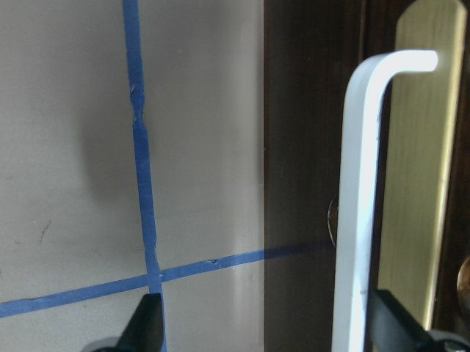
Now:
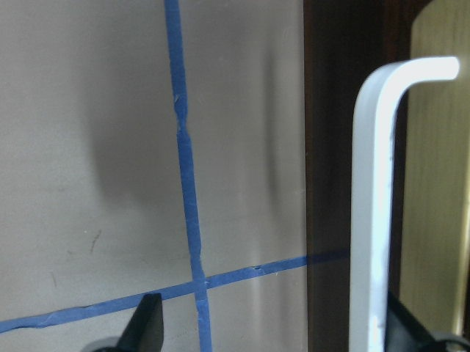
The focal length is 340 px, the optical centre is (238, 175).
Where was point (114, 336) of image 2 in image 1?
[63, 329]
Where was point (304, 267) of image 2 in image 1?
[261, 261]
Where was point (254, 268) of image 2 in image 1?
[210, 261]
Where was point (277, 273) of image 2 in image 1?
[233, 267]
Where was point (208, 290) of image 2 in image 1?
[162, 283]
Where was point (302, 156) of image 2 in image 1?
[260, 152]
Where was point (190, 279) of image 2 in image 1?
[144, 272]
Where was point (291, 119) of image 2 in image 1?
[249, 115]
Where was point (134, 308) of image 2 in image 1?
[85, 300]
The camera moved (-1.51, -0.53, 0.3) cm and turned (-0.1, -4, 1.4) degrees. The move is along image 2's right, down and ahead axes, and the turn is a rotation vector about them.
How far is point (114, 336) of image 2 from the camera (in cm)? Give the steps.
Same point in image 1: (63, 329)
Lens distortion: small
Without the rotation = (63, 329) rotated by (0.1, 4, -1.4) degrees = (96, 327)
Disparity in x = 96 - 114 = -18 px
Pixels from centre = 96 - 238 = -142 px
Depth = (focal length * move right - pixels from centre * move ahead) / disparity = (340 * (-1.51) - (-142) * 0.3) / (-18) = (-513.4 - (-42.6)) / (-18) = -470.8 / (-18) = 26.2 cm
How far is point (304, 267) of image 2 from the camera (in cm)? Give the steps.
Same point in image 1: (261, 261)
Lens distortion: small
Without the rotation = (261, 261) rotated by (0.1, 4, -1.4) degrees = (287, 260)
Disparity in x = 287 - 304 = -17 px
Pixels from centre = 287 - 238 = 49 px
Depth = (focal length * move right - pixels from centre * move ahead) / disparity = (340 * (-1.51) - 49 * 0.3) / (-17) = (-513.4 - 14.7) / (-17) = -528.1 / (-17) = 31.1 cm
